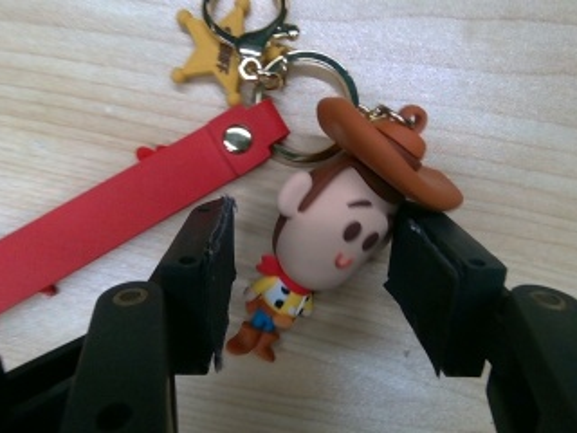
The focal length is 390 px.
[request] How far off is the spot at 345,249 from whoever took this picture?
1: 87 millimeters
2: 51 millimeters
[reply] 1
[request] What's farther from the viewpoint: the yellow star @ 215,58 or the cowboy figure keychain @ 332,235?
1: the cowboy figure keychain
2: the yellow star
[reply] 2
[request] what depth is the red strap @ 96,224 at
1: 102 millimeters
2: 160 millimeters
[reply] 1
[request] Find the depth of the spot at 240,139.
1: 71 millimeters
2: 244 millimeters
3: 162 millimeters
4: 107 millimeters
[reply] 4
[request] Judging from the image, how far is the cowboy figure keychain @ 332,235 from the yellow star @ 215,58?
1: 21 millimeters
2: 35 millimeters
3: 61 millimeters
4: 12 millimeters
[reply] 3
